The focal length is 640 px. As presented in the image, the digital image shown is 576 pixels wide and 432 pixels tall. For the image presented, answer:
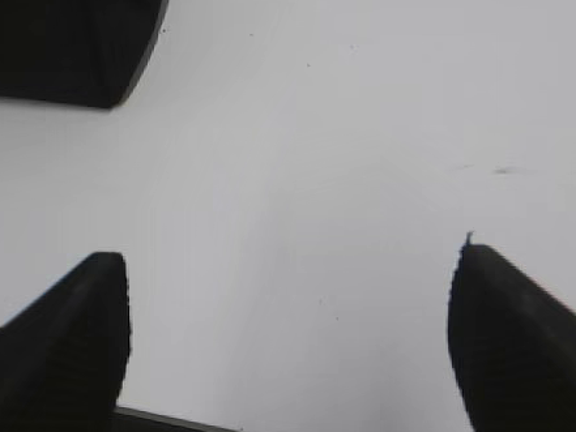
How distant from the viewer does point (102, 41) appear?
0.364 metres

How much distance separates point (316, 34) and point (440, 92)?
0.310ft

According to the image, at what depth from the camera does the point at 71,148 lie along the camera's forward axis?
38.4 cm

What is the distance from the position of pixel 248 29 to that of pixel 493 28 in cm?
17.4

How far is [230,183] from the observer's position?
37.7cm

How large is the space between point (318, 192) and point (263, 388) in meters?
0.116

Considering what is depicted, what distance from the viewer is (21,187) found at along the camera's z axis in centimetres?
37.0

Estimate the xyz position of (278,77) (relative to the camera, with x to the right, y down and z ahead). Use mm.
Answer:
(-6, -91, 417)

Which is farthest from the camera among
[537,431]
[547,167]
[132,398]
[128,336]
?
[547,167]

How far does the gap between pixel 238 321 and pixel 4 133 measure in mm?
184

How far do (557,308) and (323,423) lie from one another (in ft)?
0.777

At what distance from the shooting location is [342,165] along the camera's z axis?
387mm

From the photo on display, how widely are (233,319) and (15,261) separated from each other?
12.1cm

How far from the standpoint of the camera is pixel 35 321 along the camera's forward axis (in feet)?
0.304

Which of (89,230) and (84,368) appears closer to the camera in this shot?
(84,368)

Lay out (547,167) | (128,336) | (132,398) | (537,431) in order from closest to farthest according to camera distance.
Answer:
(537,431), (128,336), (132,398), (547,167)

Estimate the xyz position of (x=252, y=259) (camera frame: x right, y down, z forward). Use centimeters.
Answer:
(-1.9, 2.3, 35.4)

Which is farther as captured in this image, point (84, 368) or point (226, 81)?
point (226, 81)

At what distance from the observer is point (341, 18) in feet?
1.461

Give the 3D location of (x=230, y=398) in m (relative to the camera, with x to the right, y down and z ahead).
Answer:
(-0.028, 0.088, 0.319)

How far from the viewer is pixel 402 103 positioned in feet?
1.349

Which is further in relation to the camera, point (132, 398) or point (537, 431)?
point (132, 398)

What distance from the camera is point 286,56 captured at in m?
0.426
